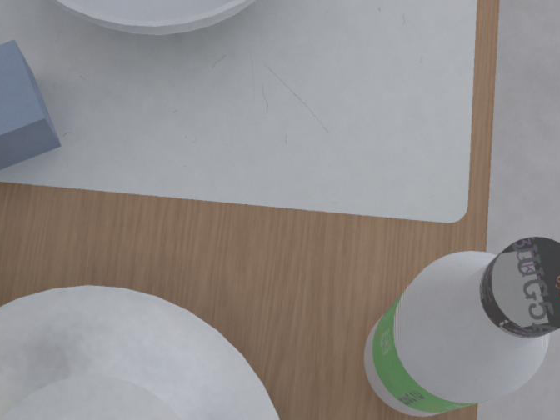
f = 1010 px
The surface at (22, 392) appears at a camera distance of five hundred twenty-six millimetres.
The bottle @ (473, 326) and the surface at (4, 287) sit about two hundred eighty-nine millimetres from each other.
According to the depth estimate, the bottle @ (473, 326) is three hundred fifty-two millimetres from the camera.
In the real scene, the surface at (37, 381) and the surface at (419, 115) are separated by two hundred fifty-five millimetres, point to point.
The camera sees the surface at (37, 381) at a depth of five hundred twenty-seven millimetres.
